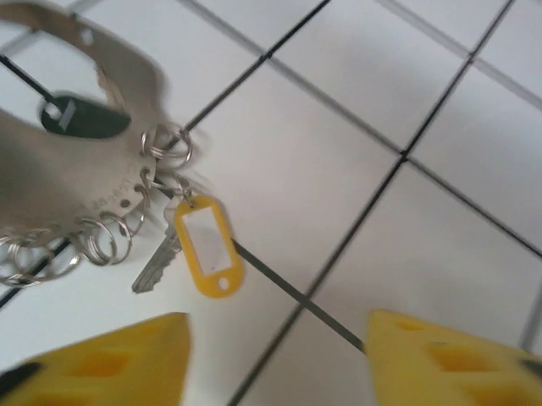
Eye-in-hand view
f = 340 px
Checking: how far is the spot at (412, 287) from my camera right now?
16.3 centimeters or so.

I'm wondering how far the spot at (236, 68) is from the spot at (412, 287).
Roughly 15.1 centimeters.

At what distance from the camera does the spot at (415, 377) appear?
Around 6.1 centimeters.

